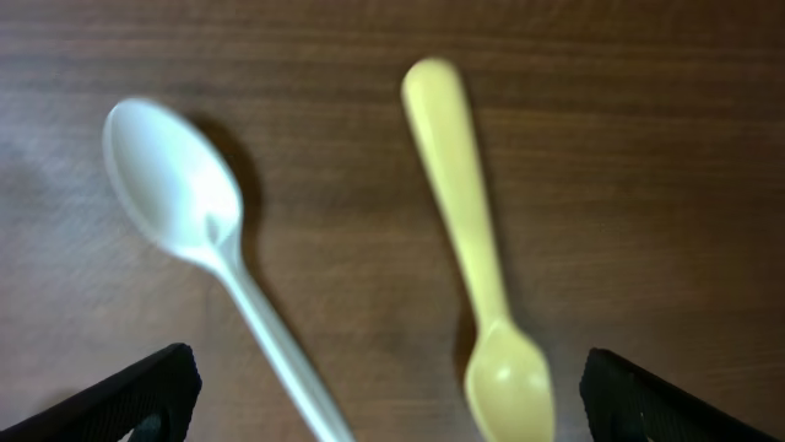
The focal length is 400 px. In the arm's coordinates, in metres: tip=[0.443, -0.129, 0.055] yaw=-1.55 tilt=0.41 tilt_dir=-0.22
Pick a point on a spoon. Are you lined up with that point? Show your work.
Spoon: pixel (169, 173)
Where the gripper would land: (372, 302)
Gap right in the picture ≈ -0.074 m
Gap up in the picture ≈ 0.050 m
Picture right, in the arm's axes = (cos(yaw), sin(yaw)) = (cos(-1.55), sin(-1.55)) = (0.021, -1.000)
Picture up, in the arm's axes = (-sin(yaw), cos(yaw)) = (1.000, 0.021)
Move = gap right * picture right + gap up * picture up = -0.074 * (0.021, -1.000) + 0.050 * (1.000, 0.021) = (0.048, 0.075) m
New position = tip + move = (0.443, -0.129) + (0.048, 0.075) = (0.491, -0.054) m
Length of the move = sqrt(0.048^2 + 0.075^2) = 0.089 m
Lined up (within 0.02 m)? 0.089 >= 0.02, so no
